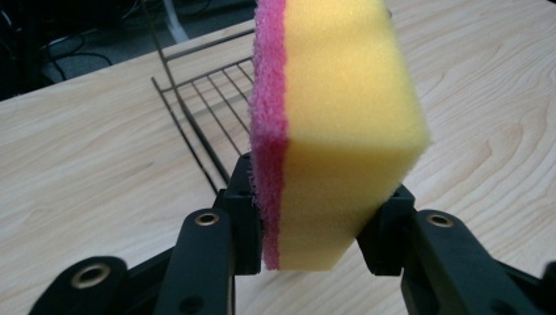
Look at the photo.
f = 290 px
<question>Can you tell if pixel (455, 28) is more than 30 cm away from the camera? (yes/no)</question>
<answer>Yes.</answer>
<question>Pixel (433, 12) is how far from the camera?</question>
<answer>43.4 cm.</answer>
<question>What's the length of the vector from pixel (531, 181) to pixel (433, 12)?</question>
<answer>30.0 cm.</answer>
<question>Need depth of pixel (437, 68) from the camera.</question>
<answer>35.5 cm.</answer>
